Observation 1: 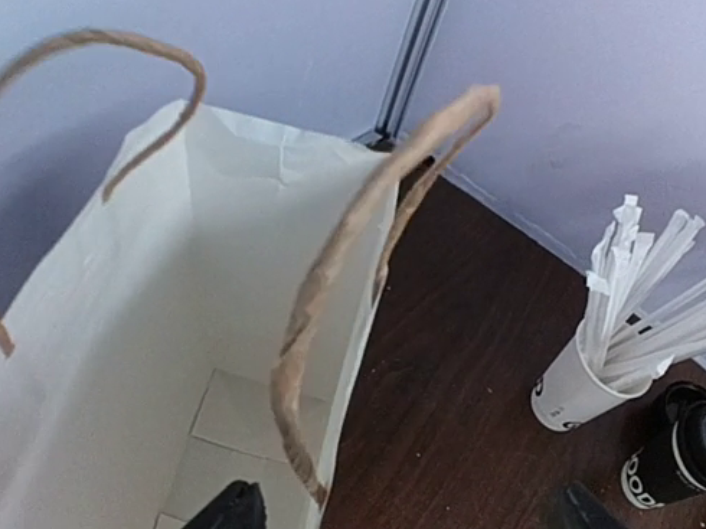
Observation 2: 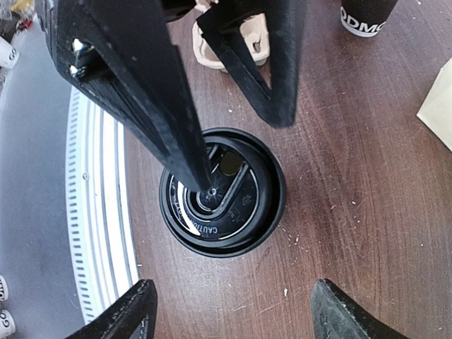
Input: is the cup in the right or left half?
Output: right
